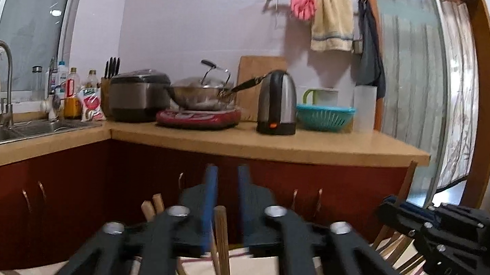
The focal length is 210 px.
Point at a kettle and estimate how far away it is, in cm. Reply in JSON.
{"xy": [277, 103], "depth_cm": 70.6}
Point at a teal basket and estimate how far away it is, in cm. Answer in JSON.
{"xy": [313, 116], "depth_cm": 82.5}
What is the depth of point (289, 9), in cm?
103.2
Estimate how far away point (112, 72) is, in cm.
102.9
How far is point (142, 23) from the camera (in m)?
1.339
